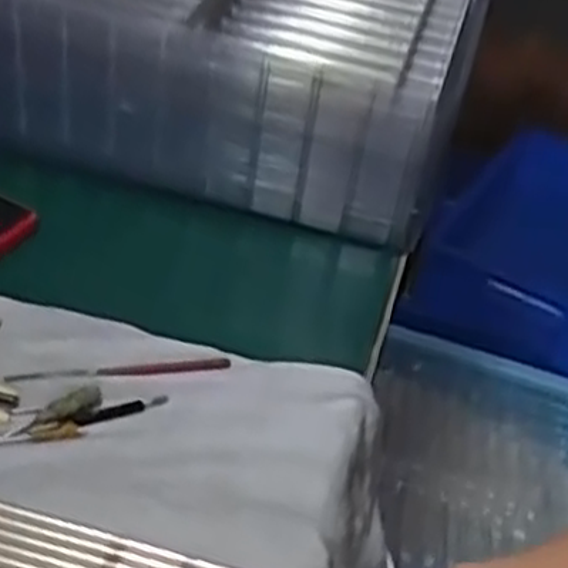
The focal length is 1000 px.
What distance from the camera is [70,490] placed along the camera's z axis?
0.41 m

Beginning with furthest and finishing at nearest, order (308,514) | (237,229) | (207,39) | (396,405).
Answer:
(396,405)
(237,229)
(207,39)
(308,514)

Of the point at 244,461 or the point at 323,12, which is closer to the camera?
the point at 244,461

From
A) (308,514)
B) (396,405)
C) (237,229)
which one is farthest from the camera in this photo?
(396,405)

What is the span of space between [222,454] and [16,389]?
101 mm

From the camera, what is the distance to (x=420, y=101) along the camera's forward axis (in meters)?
0.53

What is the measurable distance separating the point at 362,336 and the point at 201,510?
0.944 ft

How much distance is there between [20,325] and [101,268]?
166mm

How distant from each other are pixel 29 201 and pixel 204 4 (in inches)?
6.39

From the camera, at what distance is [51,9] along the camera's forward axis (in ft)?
1.74

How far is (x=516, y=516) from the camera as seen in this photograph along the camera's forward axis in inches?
30.72

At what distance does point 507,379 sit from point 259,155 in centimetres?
45.1

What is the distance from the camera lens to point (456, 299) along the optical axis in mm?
1380

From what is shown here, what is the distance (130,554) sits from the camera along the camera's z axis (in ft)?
1.26

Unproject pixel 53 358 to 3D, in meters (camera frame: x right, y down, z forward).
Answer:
(-0.110, 0.035, 0.468)

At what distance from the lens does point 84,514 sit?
0.40 metres

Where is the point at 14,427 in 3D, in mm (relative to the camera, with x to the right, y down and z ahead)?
(-120, 63, 432)

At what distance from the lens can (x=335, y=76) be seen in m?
0.52

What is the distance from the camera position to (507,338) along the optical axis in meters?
1.40

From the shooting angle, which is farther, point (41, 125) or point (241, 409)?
point (41, 125)

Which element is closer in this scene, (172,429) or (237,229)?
(172,429)

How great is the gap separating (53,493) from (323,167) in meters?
0.24

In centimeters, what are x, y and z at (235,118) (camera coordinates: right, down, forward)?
(-2.6, -8.7, 54.3)
